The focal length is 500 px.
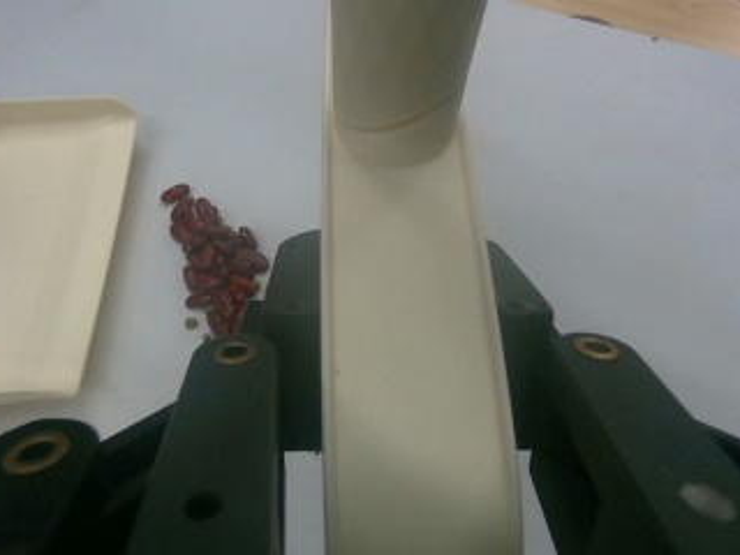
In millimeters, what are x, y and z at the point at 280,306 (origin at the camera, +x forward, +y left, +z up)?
(82, 15, -5)

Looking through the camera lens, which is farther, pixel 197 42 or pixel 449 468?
pixel 197 42

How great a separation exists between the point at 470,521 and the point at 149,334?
19.4 centimetres

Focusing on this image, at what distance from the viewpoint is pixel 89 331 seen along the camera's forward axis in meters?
0.23

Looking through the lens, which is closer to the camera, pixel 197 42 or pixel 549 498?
pixel 549 498

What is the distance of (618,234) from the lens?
0.23 metres

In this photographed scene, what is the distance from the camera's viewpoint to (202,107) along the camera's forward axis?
1.021ft

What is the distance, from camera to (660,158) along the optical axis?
0.26m

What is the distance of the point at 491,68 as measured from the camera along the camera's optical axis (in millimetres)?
310

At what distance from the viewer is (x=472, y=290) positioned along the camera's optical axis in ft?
0.26

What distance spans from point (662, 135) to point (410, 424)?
0.26 metres

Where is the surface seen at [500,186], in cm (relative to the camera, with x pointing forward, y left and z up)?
(25.6, -6.5, 4.6)

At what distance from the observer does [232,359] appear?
0.241 feet

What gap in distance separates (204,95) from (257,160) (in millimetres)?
77

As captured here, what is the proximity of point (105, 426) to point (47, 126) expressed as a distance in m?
0.20

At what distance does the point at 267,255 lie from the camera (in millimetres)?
243

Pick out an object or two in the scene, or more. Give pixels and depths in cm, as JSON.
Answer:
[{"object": "beans", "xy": [216, 271], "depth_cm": 23.5}]

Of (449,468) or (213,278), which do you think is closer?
(449,468)
